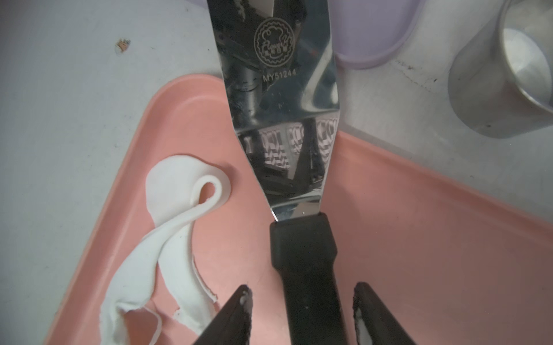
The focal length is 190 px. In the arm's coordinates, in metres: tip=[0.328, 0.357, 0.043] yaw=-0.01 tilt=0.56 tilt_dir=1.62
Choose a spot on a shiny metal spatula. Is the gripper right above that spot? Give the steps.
Shiny metal spatula: at (271, 35)
Spot straight below the gripper: (296, 290)
Offset right in the picture ≈ -0.012 m
Offset up in the picture ≈ 0.114 m
Picture right, in the arm's axes = (cos(yaw), sin(yaw)) = (cos(-0.01), sin(-0.01)) = (1.000, -0.010)
Picture up, in the arm's axes = (-sin(yaw), cos(yaw)) = (0.010, 1.000)
Move = offset right × picture right + offset up × picture up = -0.012 × (1.000, -0.010) + 0.114 × (0.010, 1.000) = (-0.011, 0.114) m
Target = tip + move = (0.328, 0.357) + (-0.011, 0.114) = (0.317, 0.471) m
Length of the move = √((-0.011)² + 0.114²) = 0.115 m
Lined up (within 0.02 m)? 0.115 ≥ 0.02, so no
